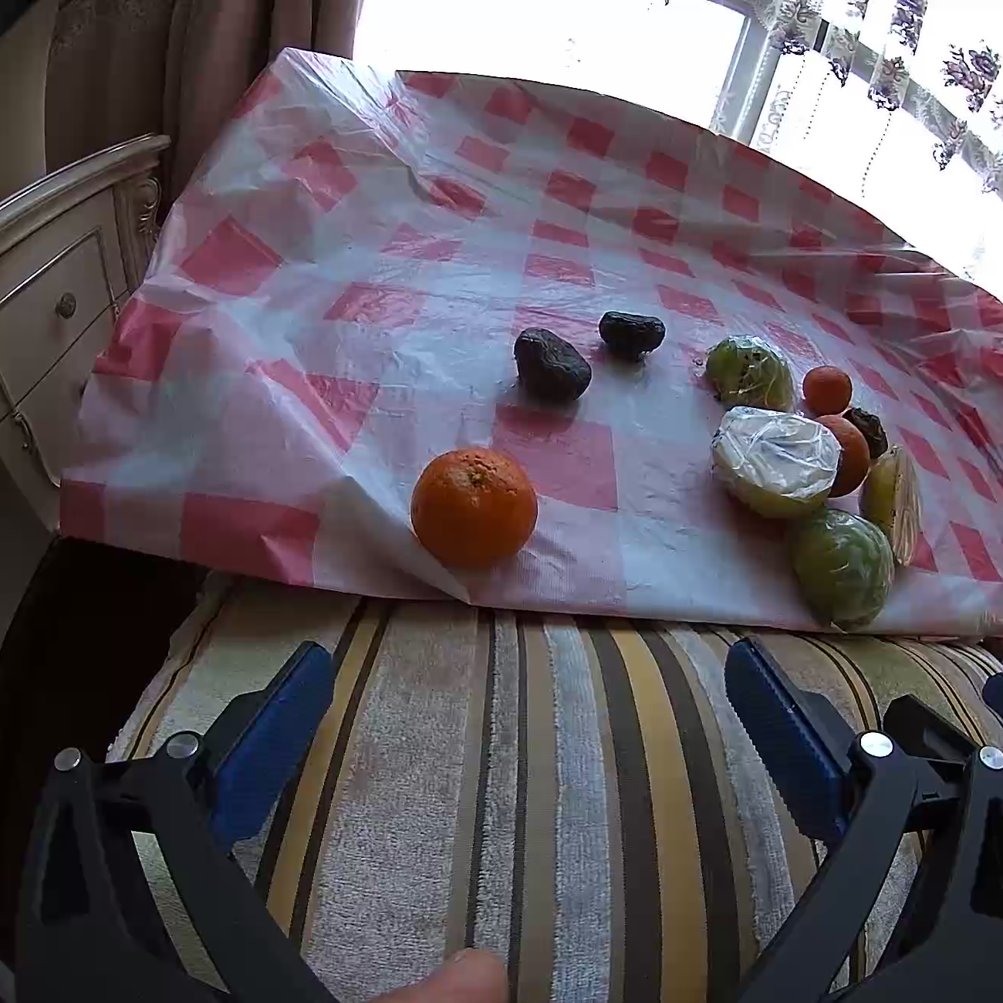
Quick one: is the orange @ (474, 499) under 22 mm wide? Return a boolean. False
What is the direct line distance between the orange @ (474, 499) and the red-and-white checked plastic cloth @ (354, 262)? 259 mm.
Quick check: the dark fruit @ (555, 374) wider than 90 mm? Return a boolean. False
